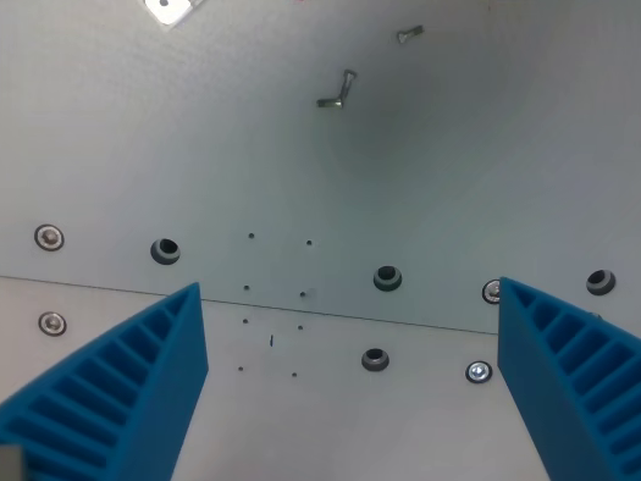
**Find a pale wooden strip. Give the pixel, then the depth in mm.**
No pale wooden strip visible.

**Guess how far the grey metal plate located at (499,154) is from the lens. Measure in mm.**
432 mm.

